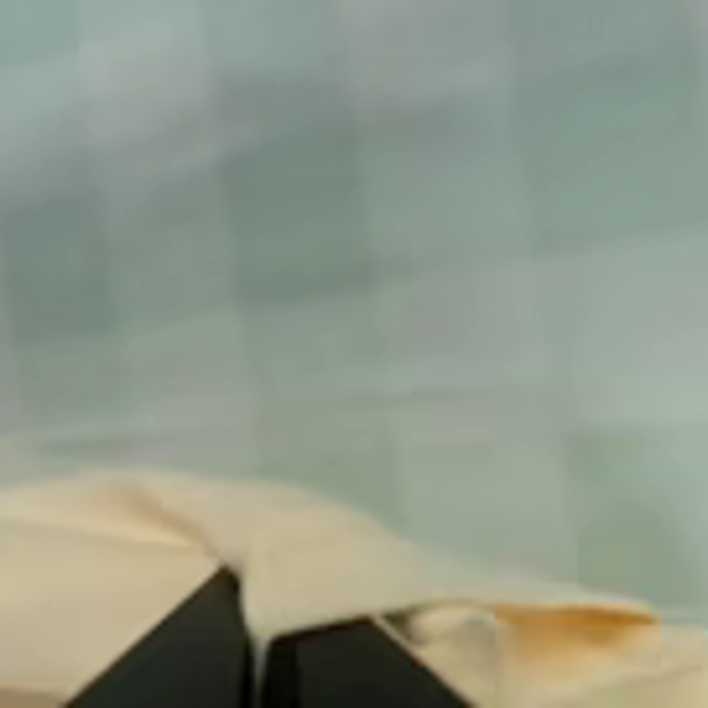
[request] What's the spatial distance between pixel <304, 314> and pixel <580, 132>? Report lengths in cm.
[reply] 8.1
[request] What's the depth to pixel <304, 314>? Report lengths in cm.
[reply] 30.2
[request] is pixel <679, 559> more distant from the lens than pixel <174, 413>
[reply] no
